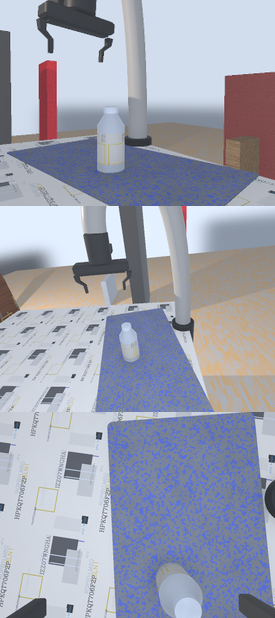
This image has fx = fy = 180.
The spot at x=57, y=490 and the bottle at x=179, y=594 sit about 11.2 inches from each other.
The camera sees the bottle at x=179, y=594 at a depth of 8.2 inches.
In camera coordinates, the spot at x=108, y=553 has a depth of 13.0 inches.
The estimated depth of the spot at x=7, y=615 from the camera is 13.0 inches.
